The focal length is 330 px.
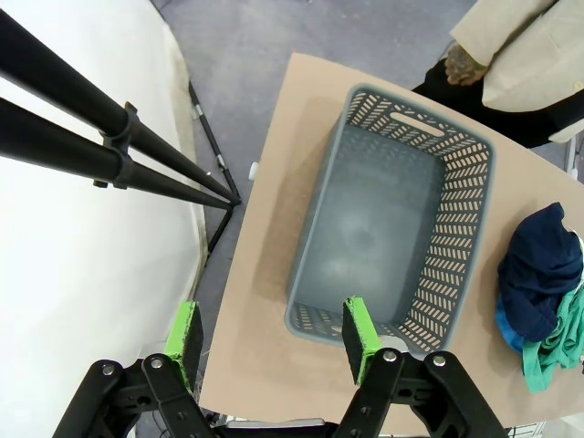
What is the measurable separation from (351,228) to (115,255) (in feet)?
1.56

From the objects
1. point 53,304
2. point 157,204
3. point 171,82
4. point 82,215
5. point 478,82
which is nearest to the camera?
point 53,304

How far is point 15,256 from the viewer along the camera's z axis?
1.095 ft

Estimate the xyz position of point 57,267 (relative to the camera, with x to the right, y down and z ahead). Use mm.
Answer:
(-372, 74, 432)

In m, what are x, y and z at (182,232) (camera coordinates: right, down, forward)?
(-0.372, 0.037, 1.097)

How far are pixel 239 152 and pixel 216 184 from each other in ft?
2.26

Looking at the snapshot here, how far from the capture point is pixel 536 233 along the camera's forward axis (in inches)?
18.47

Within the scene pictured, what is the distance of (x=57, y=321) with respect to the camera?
43.4cm

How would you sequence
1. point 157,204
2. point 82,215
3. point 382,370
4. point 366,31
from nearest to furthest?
point 382,370, point 82,215, point 157,204, point 366,31

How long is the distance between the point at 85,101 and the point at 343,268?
0.41m

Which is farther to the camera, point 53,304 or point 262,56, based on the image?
point 262,56

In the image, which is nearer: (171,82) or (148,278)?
(148,278)

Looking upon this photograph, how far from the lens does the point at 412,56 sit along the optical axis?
1427mm

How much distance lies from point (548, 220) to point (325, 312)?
43.2 centimetres

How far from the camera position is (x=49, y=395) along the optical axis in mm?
409

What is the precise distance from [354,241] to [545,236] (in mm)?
347

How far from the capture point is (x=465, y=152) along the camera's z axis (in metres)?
0.43

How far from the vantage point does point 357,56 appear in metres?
1.40

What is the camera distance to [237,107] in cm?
135.4

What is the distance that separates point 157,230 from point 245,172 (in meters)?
0.57

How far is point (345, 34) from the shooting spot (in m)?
1.39

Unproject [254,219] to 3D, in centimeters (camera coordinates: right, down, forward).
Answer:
(-5.4, -0.3, 47.9)

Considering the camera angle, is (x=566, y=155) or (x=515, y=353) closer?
(x=515, y=353)
